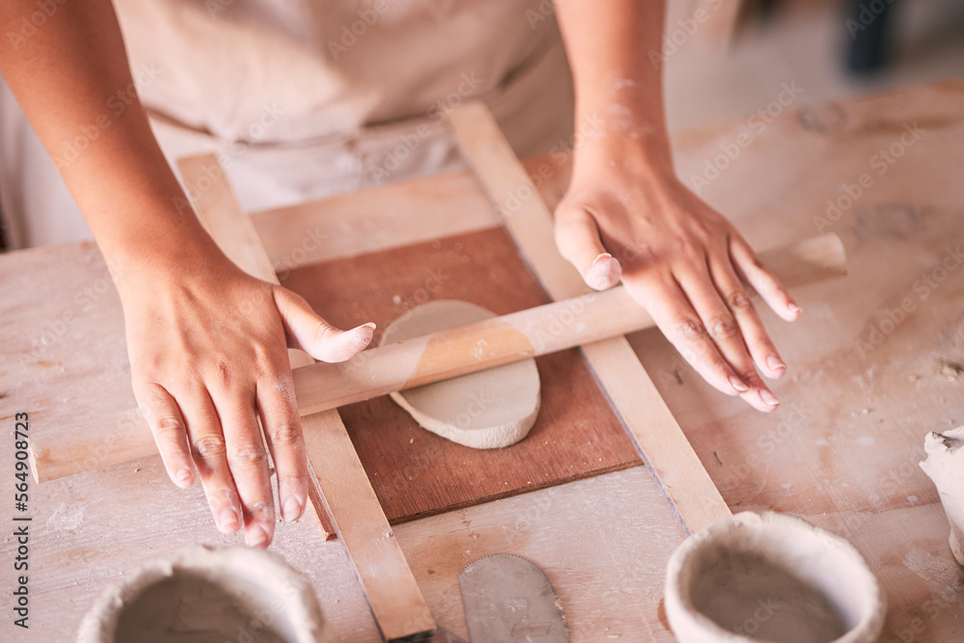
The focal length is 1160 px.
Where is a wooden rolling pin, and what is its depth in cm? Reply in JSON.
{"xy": [429, 361], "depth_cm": 63.7}
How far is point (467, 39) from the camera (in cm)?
80.8
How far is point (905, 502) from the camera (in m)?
0.61
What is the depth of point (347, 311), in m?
0.69
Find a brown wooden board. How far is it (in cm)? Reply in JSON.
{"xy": [424, 453], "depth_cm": 62.7}
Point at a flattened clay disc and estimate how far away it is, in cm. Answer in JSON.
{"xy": [470, 393], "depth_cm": 64.8}
